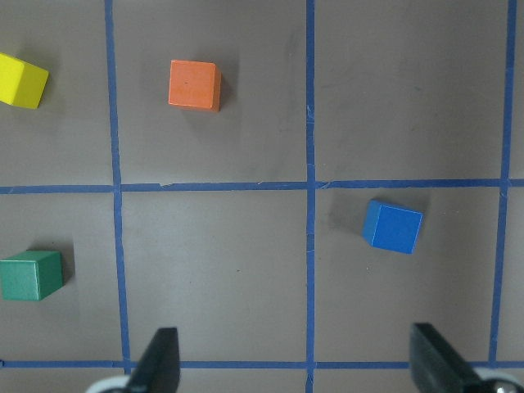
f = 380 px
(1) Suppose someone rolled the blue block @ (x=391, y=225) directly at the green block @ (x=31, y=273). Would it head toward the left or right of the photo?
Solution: left
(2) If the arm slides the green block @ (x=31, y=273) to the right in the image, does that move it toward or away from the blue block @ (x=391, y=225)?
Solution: toward
